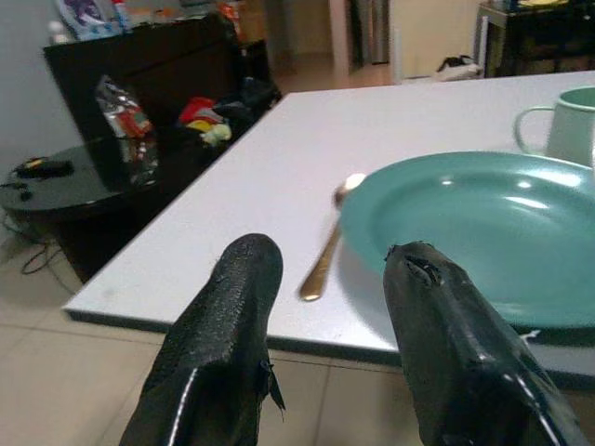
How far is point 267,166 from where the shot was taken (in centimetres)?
49.8

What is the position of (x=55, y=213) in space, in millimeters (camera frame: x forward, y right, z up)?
(1040, -673, 29)

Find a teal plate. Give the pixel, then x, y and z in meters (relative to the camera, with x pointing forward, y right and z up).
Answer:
(494, 224), at (0.307, 0.155, 0.000)

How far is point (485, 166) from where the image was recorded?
1.110 ft

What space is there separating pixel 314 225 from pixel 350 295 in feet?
0.346

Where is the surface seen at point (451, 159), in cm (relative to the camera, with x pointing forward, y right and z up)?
(34.7, 13.6, 5.9)

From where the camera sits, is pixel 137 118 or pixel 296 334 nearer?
pixel 296 334

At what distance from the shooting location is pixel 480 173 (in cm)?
33.8

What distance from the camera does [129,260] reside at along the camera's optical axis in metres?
0.354

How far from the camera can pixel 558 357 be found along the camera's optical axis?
204 mm

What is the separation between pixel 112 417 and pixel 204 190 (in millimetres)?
725

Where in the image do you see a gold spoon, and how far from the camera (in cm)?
[328, 248], 31.4 cm

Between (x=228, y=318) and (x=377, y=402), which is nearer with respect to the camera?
(x=228, y=318)

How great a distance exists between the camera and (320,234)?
0.340m

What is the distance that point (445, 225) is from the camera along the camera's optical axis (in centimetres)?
31.4

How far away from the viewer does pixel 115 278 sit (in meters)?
0.332

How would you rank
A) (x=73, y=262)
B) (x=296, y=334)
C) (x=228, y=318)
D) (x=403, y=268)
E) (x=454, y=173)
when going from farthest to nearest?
1. (x=73, y=262)
2. (x=454, y=173)
3. (x=296, y=334)
4. (x=403, y=268)
5. (x=228, y=318)

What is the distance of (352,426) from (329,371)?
0.443 ft

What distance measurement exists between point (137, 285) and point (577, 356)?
12.12 inches
